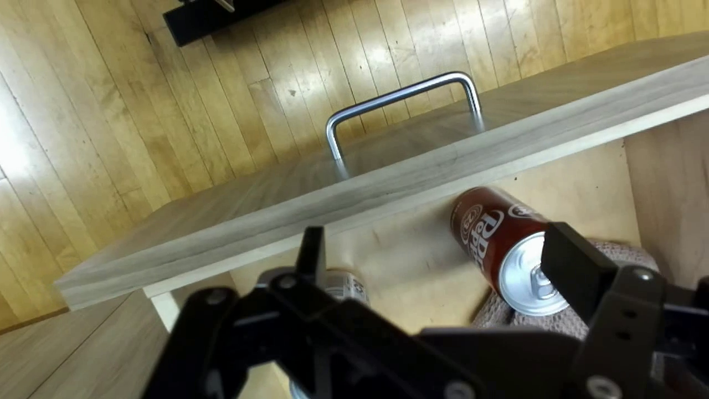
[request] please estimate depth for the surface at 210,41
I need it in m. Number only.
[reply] 0.927
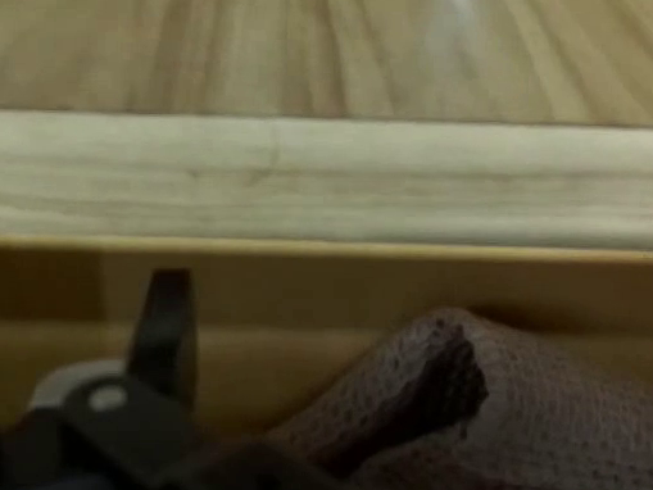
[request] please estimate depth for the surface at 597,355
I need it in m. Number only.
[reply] 0.306
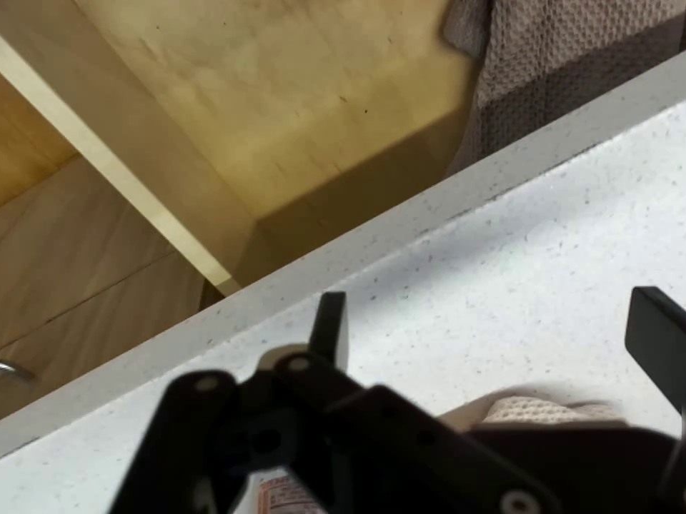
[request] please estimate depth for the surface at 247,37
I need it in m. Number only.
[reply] 0.324
